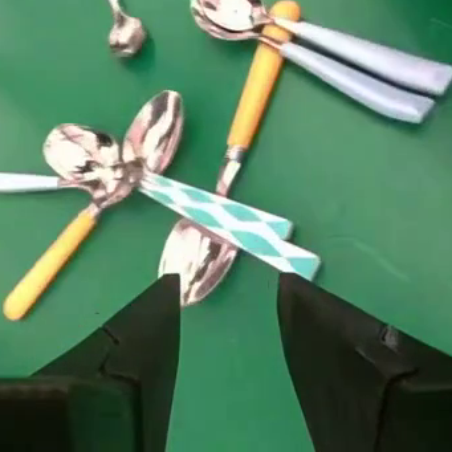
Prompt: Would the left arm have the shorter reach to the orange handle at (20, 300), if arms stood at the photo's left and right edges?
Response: yes

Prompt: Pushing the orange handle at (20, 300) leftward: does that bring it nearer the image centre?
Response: no

